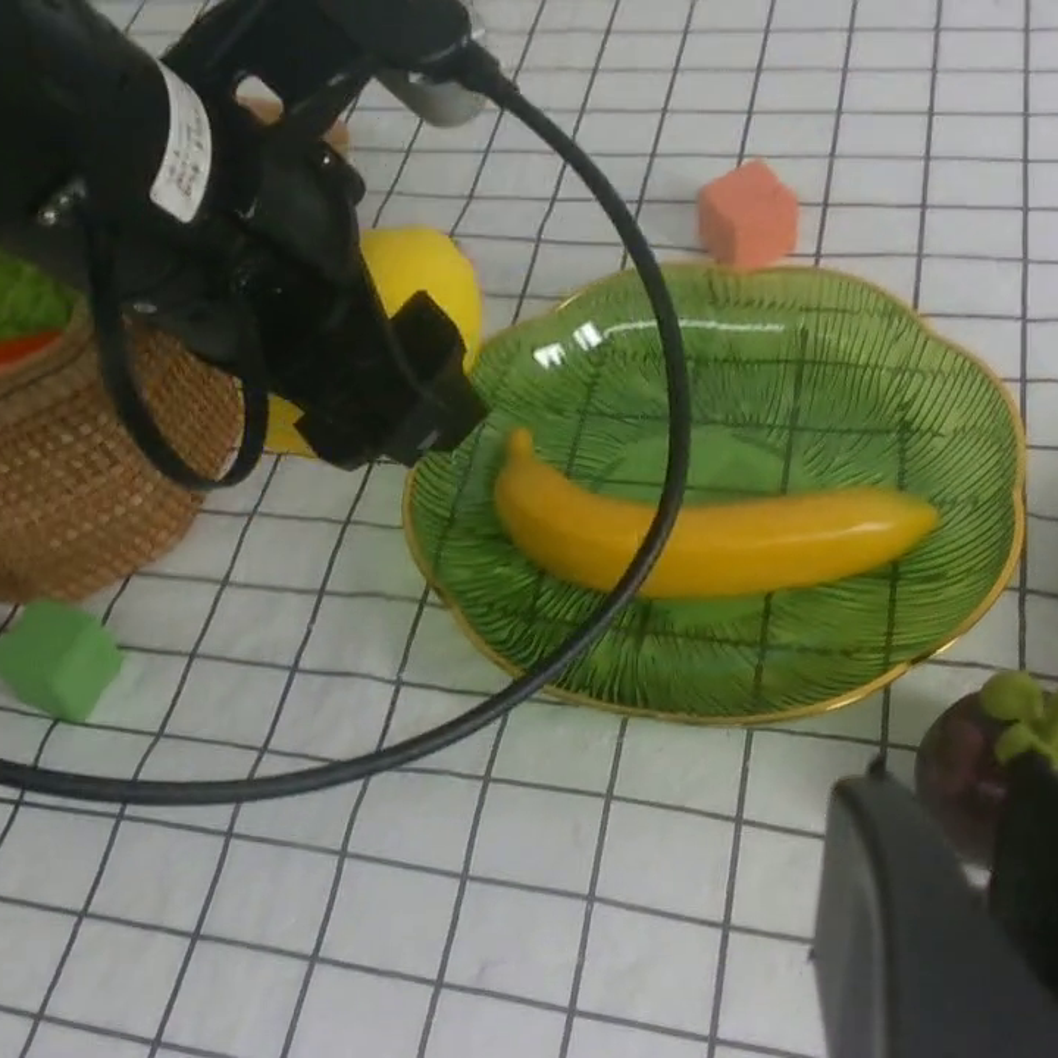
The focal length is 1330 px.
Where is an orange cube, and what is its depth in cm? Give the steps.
Pixel: (745, 203)
Opposite edges: (702, 243), (793, 196)
Size in the image = sqrt((793 - 702)^2 + (243 - 196)^2) = 102 px
Actual size ≈ 5.0 cm
Distance from the camera = focal length * actual size / size in the image = 1330 * 5.0 / 102 = 65.2 cm
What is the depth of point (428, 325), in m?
0.38
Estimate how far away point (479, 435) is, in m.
0.63
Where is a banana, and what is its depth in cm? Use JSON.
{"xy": [791, 541], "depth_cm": 52.8}
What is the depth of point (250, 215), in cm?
32.5
